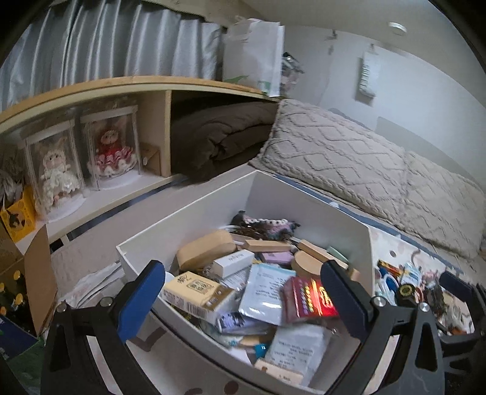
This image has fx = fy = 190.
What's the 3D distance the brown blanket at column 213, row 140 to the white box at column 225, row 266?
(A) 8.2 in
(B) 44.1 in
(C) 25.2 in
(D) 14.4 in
D
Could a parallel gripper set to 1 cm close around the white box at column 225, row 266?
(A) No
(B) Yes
A
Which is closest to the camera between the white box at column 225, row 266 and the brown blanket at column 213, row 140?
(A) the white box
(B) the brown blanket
A
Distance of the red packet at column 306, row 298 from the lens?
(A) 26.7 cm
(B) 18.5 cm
B
